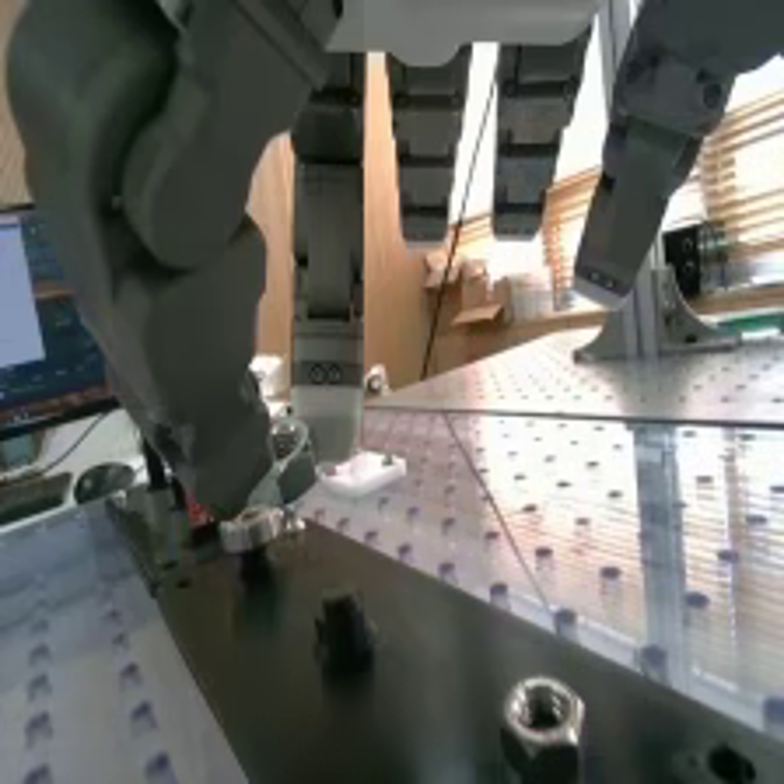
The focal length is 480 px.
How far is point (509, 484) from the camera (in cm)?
23.0
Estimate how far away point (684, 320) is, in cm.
42.7
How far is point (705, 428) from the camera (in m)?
0.241
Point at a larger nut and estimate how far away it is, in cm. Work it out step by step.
Location: (544, 715)
Edges: (502, 729), (579, 729)
Span in pixels = 579 - 502 = 77 px
Actual span: about 1.2 cm
Distance from the camera = focal length * actual span / span in pixels = 480 * 1.2 / 77 = 7.5 cm
